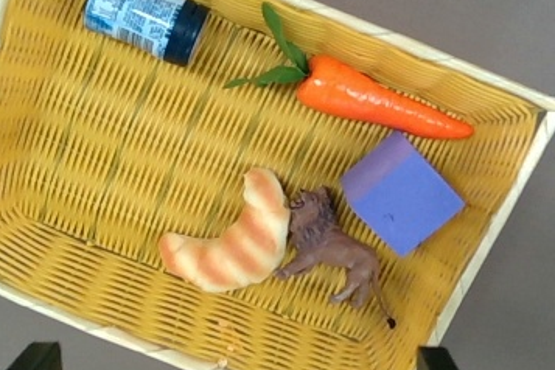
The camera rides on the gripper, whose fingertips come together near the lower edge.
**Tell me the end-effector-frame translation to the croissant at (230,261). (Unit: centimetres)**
2.9 cm to the left, 7.0 cm down, 30.3 cm forward

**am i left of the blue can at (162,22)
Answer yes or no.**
no

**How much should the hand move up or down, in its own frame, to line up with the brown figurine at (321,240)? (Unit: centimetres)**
5.4 cm down

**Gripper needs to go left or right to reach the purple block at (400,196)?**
right

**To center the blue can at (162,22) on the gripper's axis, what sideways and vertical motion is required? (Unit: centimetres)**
7.1 cm to the left, 11.1 cm up

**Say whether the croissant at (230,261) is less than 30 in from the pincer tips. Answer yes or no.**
yes

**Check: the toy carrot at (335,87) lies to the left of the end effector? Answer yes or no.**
no

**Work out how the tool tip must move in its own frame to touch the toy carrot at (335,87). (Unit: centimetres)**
5.0 cm to the right, 6.6 cm up, 28.7 cm forward

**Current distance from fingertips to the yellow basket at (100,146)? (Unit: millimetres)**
354 mm

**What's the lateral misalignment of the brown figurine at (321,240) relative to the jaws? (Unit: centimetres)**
4.2 cm to the right

